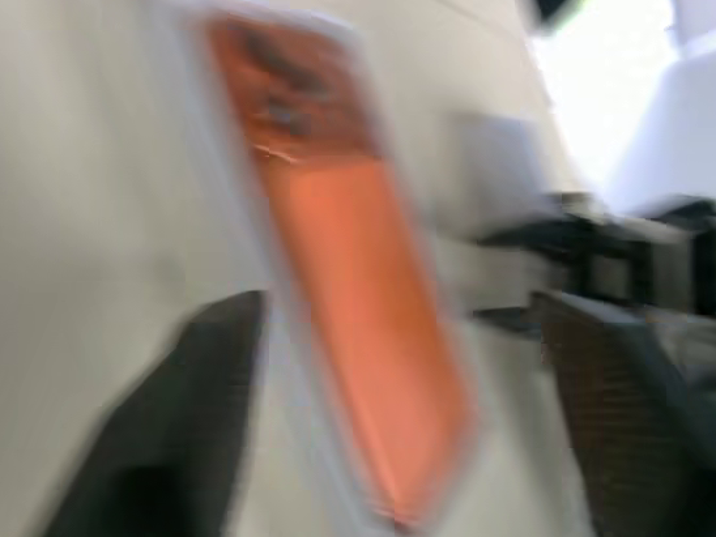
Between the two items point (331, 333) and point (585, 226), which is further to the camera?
point (585, 226)

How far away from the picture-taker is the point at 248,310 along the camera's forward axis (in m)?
0.09

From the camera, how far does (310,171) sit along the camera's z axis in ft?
0.56

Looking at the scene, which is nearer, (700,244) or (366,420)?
(366,420)

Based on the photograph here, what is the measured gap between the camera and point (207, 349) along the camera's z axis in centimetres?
7.5

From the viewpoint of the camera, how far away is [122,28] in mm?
136

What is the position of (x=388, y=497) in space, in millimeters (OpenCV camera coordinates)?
(10, 73, 165)

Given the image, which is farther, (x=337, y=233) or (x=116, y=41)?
(x=337, y=233)

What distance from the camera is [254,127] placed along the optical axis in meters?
0.16

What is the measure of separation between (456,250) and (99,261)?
0.643 feet

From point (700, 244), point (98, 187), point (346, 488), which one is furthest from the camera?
point (700, 244)

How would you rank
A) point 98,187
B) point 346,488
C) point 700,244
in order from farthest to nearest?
point 700,244
point 346,488
point 98,187

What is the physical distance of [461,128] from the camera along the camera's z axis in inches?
13.21

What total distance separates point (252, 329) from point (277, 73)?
111 mm

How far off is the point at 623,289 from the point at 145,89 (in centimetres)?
23.7

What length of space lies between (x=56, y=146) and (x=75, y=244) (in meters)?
0.02

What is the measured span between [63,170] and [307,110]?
89mm

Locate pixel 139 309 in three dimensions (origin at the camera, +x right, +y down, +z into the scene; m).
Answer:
(-0.051, 0.009, 0.119)

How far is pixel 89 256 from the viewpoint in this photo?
0.371ft

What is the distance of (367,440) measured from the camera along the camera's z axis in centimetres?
16.3

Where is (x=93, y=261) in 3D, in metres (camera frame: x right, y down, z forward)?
(-0.059, -0.001, 0.113)

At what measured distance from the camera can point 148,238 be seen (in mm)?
126
